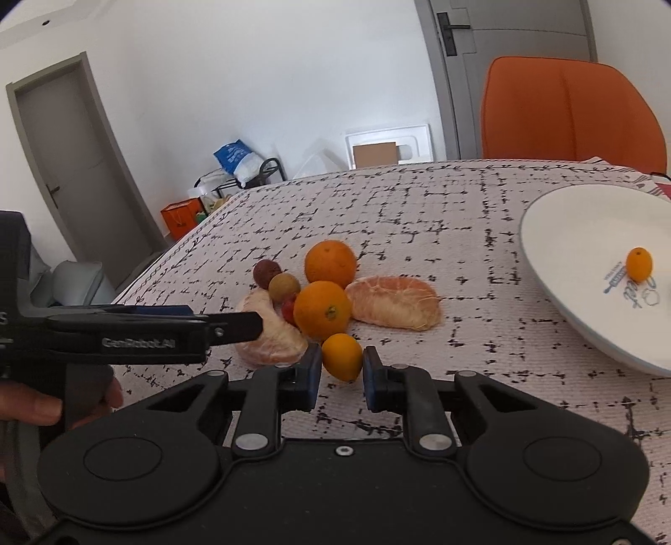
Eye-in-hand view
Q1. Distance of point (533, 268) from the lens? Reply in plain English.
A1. From the lens, point (533, 268) is about 155 mm away.

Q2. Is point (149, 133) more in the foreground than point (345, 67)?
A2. no

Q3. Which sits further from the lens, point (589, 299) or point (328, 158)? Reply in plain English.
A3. Of the pair point (328, 158) and point (589, 299), the one farther out is point (328, 158).

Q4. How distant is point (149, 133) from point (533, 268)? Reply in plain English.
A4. Point (533, 268) and point (149, 133) are 2741 mm apart.

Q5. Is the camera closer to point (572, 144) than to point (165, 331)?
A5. no

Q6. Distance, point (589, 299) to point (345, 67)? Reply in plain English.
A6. A straight line from point (589, 299) to point (345, 67) would be 1651 mm long.

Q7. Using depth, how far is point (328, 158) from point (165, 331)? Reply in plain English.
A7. Point (328, 158) and point (165, 331) sit about 1671 mm from each other.

